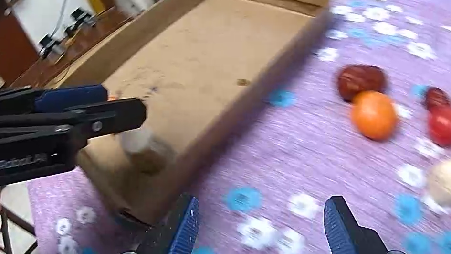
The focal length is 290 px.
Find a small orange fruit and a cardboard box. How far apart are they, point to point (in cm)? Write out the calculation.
Small orange fruit: pixel (375, 116), depth ≈ 19.9 cm
Cardboard box: pixel (205, 56), depth ≈ 31.5 cm
Difference across the image ≈ 15.9 cm
Depth difference = 31.5 − 19.9 = 11.6 cm
Straight-line distance = √(difference across the image² + depth difference²) = √(15.9² + 11.6²) = 19.7 cm
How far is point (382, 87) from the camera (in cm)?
23.3
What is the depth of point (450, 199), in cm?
15.8
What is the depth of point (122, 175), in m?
0.234
